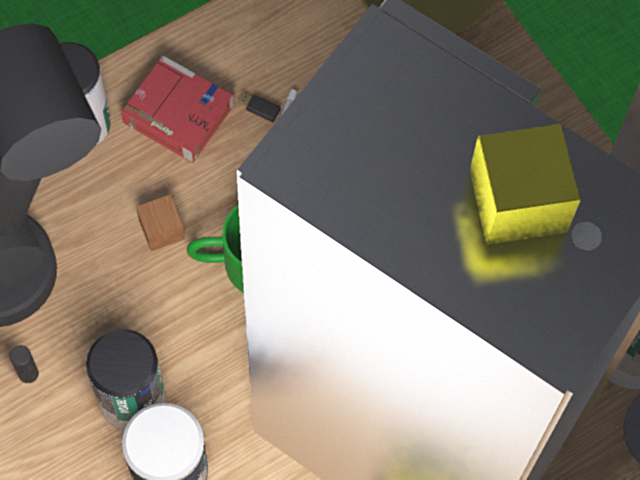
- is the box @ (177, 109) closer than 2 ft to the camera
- no
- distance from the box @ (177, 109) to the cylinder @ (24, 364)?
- 1 ft
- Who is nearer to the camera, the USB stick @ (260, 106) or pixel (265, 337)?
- pixel (265, 337)
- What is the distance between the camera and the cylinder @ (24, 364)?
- 5 ft
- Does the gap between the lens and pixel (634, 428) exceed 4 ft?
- yes
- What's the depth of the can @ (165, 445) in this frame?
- 5 ft
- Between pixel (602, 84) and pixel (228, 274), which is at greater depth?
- pixel (602, 84)
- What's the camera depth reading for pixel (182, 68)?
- 6 ft
